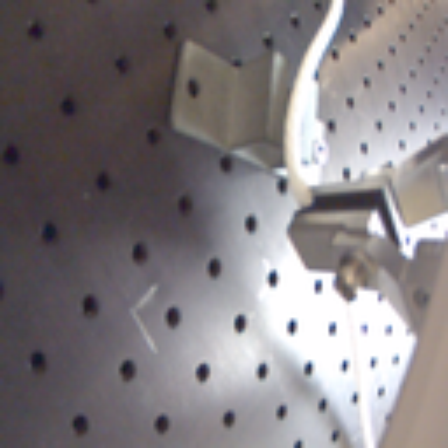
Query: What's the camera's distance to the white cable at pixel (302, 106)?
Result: 14.1 cm
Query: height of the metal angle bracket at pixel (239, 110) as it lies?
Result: 2.8 cm
